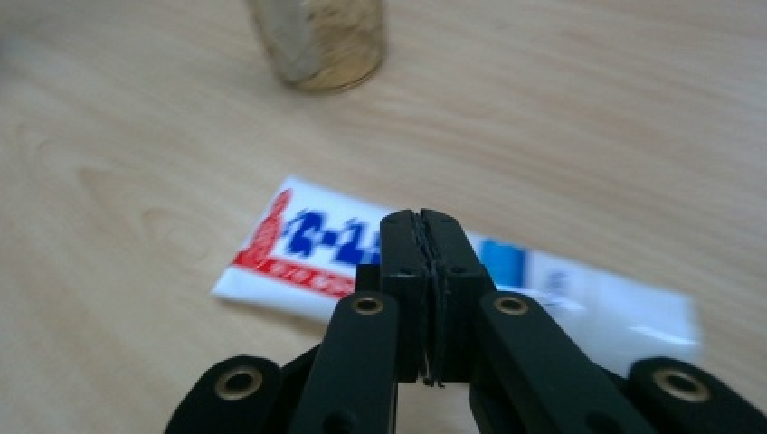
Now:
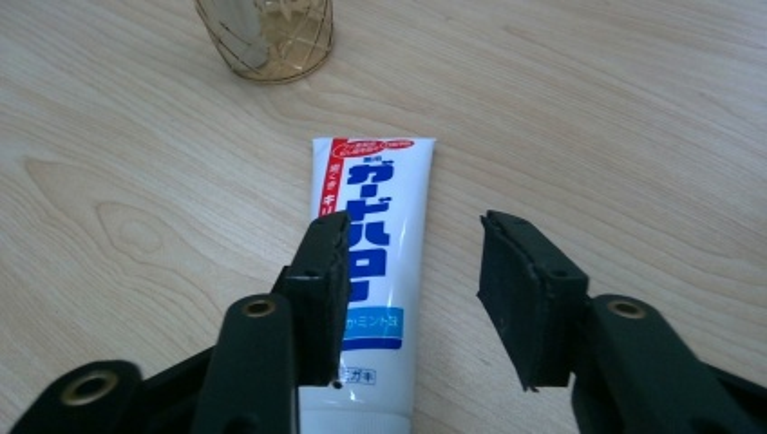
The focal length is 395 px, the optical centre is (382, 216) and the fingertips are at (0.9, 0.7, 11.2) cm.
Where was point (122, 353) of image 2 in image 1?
[162, 367]
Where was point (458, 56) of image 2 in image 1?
[517, 63]
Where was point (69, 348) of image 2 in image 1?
[109, 360]
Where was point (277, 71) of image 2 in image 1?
[327, 80]
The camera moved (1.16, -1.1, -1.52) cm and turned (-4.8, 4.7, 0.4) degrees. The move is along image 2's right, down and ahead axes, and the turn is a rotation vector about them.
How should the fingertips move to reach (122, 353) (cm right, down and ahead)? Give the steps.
Match in image 1: (162, 367)
Lens distortion: small
With the camera's turn undone = (162, 367) rotated by (4.8, -4.7, -0.4) degrees = (126, 338)
Disparity in y = 338 - 353 = -15 px
Pixels from centre = 338 - 216 = 122 px
Depth = (focal length * move down - pixels from centre * move ahead) / disparity = (395 * (-1.1) - 122 * (-1.52)) / (-15) = (-434.5 - (-185.44)) / (-15) = -249.06 / (-15) = 16.6 cm
Right of the camera ≈ -11.1 cm
Down from the camera ≈ 5.9 cm
Offset = (right, down, depth) - fingertips = (-11.1, 5.9, 16.6) - (0.9, 0.7, 11.2) = (-12.0, 5.2, 5.4) cm
Would closing now pinch that exact spot? no
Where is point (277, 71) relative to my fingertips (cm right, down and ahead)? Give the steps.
Match in image 1: (327, 80)
Lens distortion: small
With the camera's turn undone = (327, 80) rotated by (4.8, -4.7, -0.4) degrees = (290, 40)
Disparity in y = 40 - 71 = -31 px
Pixels from centre = 40 - 216 = -176 px
Depth = (focal length * move down - pixels from centre * move ahead) / disparity = (395 * (-1.1) - (-176) * (-1.52)) / (-31) = (-434.5 - 267.52) / (-31) = -702.02 / (-31) = 22.6 cm
Right of the camera = (x - centre x) * depth / focal length = (277 - 382) * 22.6 / 395 = -6.0 cm
Down from the camera = (y - centre y) * depth / focal length = (71 - 216) * 22.6 / 395 = -8.3 cm
Offset = (right, down, depth) - fingertips = (-6.0, -8.3, 22.6) - (0.9, 0.7, 11.2) = (-6.9, -9.0, 11.4) cm
Would closing now pinch that exact spot? no
